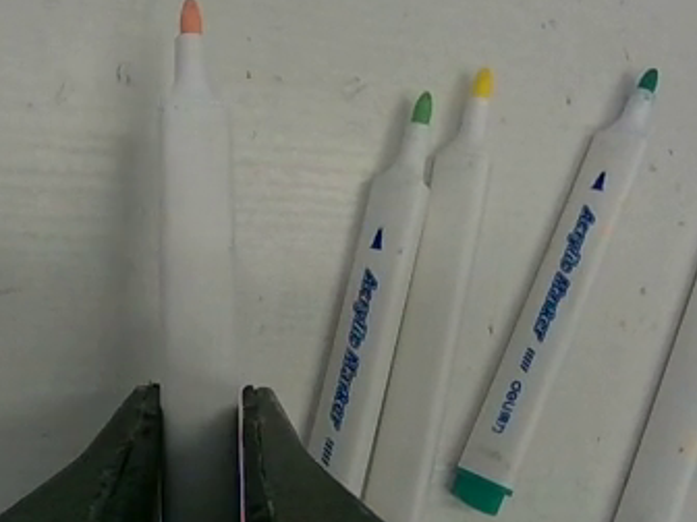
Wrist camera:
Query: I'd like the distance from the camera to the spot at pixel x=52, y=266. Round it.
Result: approximately 15cm
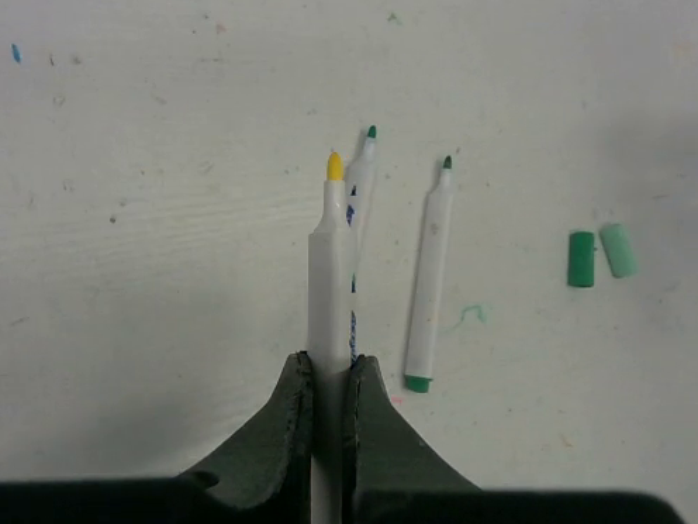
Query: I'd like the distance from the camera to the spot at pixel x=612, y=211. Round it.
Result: approximately 32cm
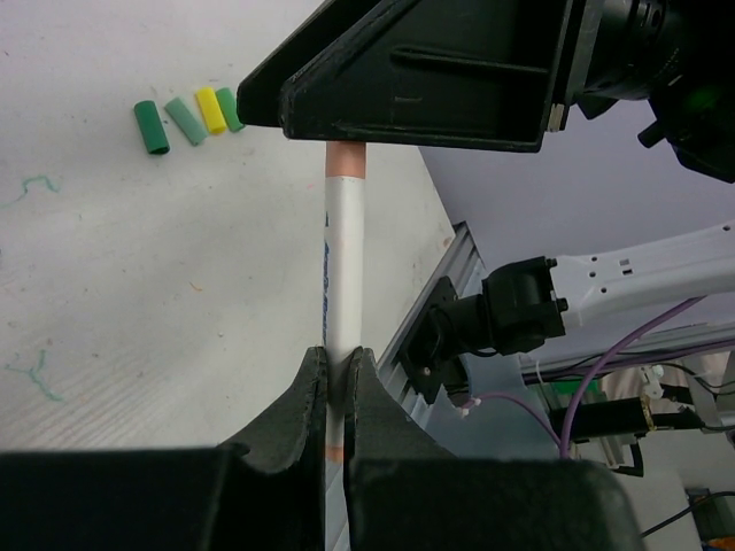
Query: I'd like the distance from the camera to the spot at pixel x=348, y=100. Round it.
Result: approximately 12cm
